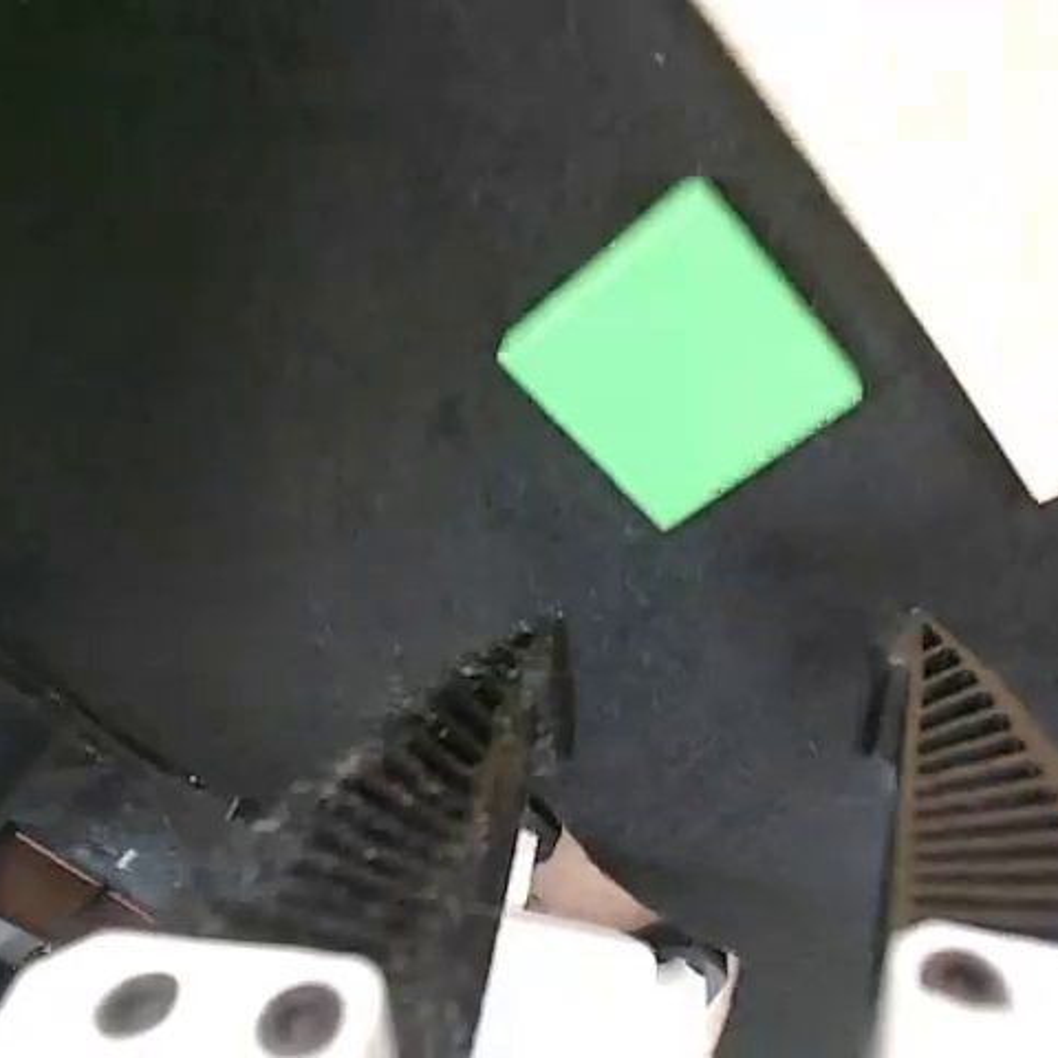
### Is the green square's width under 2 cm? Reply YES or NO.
NO.

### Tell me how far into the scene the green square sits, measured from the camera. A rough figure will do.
13 cm.

